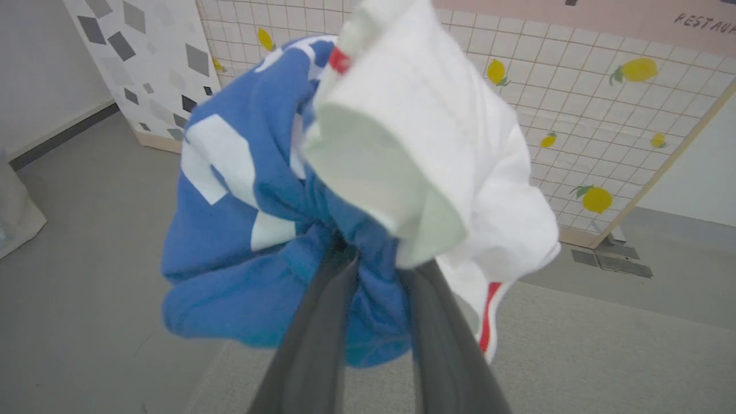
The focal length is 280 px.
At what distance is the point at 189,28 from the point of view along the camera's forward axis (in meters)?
0.751

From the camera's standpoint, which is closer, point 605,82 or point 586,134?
point 605,82

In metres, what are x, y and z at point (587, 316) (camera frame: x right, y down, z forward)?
(0.308, 0.171, 0.380)

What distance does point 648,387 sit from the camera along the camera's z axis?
308 mm

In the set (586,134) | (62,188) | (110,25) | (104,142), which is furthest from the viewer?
(104,142)

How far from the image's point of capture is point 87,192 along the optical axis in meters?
1.021

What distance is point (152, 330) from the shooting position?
68.0 cm

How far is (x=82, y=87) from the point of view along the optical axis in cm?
123.3

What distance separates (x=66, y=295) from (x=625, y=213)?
5.257ft

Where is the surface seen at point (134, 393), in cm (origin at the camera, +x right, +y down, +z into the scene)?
(-51.6, 43.9, 58.3)

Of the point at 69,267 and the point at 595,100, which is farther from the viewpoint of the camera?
the point at 69,267

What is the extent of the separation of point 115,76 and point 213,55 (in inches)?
18.51

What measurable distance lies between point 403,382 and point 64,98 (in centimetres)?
176.9

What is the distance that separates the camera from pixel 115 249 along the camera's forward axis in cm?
84.5

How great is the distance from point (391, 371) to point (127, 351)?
2.336ft

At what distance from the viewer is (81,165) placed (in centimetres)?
113.6

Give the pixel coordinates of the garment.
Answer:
(259, 230)

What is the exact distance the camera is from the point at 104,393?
57.7 cm

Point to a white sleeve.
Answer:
(414, 115)

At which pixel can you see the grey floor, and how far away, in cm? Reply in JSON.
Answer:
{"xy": [69, 230], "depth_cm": 89.2}
